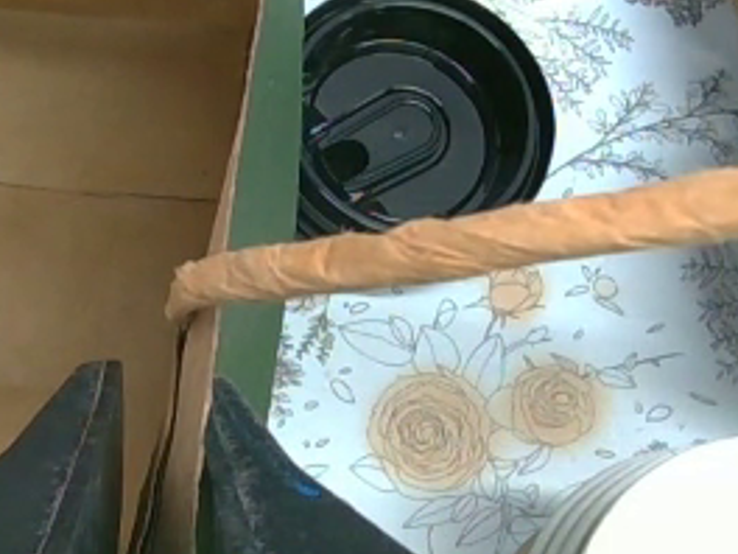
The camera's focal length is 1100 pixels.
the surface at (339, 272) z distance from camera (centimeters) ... 11.6
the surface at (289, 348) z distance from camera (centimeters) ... 36.8
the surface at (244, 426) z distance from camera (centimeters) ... 11.8
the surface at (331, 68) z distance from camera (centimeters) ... 35.6
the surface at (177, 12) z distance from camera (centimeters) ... 35.2
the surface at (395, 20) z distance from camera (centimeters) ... 35.8
